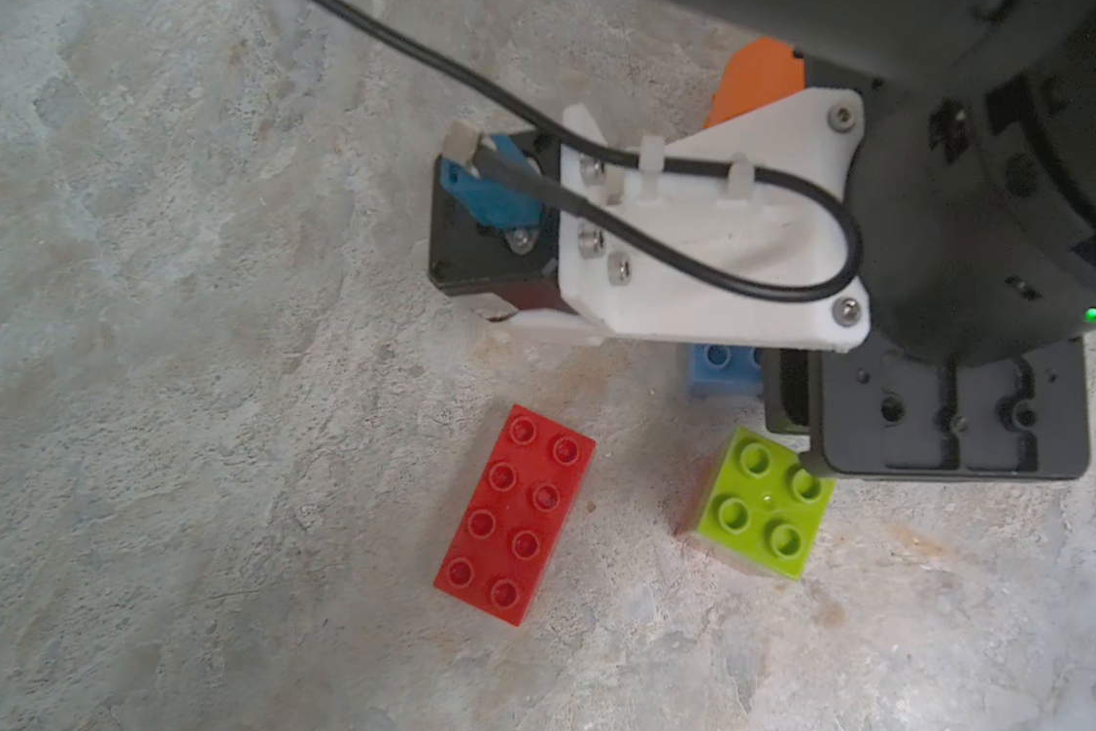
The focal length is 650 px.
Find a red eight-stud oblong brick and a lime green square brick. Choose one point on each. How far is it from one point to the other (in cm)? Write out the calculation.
Red eight-stud oblong brick: at (517, 511), depth ≈ 21.5 cm
Lime green square brick: at (756, 516), depth ≈ 19.9 cm
Difference in the image plane ≈ 7.6 cm
Depth difference = 21.5 − 19.9 = 1.6 cm
Total distance = √(difference in the image plane² + depth difference²) = √(7.6² + 1.6²) = 7.8 cm
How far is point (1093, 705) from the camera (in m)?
0.232
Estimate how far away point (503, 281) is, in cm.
14.5
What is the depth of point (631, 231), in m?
0.119
